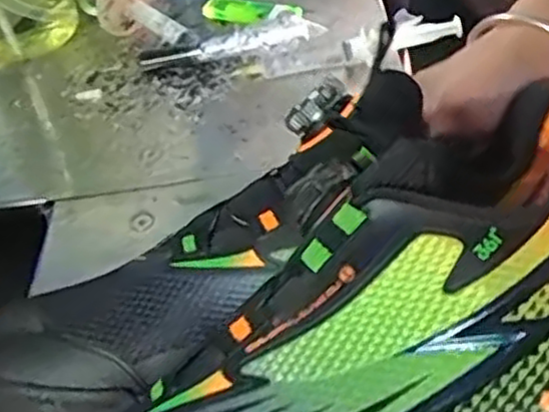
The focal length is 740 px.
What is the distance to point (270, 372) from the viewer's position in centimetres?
19.8

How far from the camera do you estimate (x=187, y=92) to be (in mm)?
540

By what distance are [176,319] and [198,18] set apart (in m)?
0.399

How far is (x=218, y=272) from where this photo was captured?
27.6 centimetres

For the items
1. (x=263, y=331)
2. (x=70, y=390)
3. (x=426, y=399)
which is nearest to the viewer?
(x=426, y=399)

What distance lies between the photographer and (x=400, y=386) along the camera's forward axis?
0.607ft

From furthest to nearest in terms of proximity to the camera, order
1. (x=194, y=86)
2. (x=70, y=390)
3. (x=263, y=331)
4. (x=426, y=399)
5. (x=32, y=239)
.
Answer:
(x=194, y=86) > (x=32, y=239) > (x=70, y=390) > (x=263, y=331) > (x=426, y=399)

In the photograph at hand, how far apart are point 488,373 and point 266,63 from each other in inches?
15.52

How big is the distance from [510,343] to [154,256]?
15.0 centimetres

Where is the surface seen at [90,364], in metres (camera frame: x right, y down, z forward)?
(-0.064, 0.055, 0.277)

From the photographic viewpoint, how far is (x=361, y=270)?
0.198 metres

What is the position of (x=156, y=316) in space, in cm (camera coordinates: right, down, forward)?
(-4.2, 3.9, 27.9)

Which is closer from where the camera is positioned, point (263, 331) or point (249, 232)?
point (263, 331)

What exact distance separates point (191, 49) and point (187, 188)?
131mm

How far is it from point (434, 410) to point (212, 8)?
18.92 inches

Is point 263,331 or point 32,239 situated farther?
point 32,239

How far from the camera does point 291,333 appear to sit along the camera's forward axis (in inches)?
7.91

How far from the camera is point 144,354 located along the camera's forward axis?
10.87 inches

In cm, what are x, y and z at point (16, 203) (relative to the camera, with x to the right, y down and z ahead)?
(-16.0, -0.3, 48.7)

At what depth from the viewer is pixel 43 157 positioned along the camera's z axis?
0.511 metres

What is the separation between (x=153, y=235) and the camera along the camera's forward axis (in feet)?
1.500

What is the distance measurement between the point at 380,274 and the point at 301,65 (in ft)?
1.193

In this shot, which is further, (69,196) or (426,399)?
(69,196)
